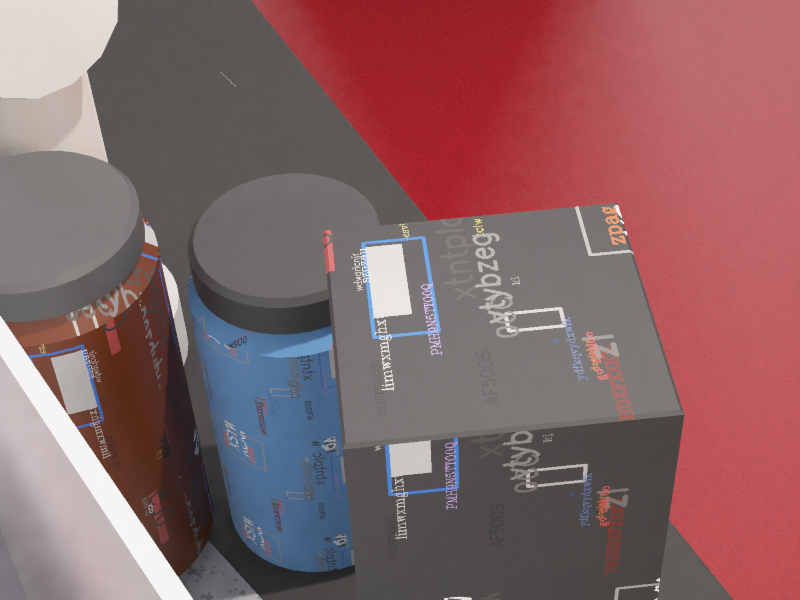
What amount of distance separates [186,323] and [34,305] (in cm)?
20.3

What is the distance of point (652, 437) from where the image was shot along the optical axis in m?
0.306

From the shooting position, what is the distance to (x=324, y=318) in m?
0.423

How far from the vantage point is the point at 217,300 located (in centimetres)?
42.4

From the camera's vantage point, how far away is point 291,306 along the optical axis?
416 mm

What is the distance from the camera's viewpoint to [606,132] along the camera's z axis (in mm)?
1738

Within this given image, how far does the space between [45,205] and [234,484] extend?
123 mm

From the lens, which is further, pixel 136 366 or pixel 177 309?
pixel 177 309

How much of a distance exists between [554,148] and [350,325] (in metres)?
1.423

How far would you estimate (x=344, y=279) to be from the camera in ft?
1.095

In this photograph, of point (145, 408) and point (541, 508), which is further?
point (145, 408)

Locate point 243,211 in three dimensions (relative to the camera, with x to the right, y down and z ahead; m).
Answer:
(-0.048, -0.027, 0.444)

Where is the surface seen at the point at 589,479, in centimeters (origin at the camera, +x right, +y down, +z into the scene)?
(4.1, 3.9, 31.4)

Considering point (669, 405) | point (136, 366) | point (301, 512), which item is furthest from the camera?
point (301, 512)

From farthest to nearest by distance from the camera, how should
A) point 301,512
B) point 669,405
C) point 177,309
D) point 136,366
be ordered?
point 177,309 → point 301,512 → point 136,366 → point 669,405

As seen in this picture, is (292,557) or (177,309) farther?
(177,309)

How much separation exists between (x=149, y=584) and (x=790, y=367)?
4.214 feet

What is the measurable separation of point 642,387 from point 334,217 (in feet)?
0.520

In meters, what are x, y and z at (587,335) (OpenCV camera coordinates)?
(0.041, 0.008, 0.318)

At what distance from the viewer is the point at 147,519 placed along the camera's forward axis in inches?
18.64

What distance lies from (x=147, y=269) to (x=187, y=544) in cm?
11.8

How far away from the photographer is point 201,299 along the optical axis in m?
0.435

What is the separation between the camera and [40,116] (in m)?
0.477
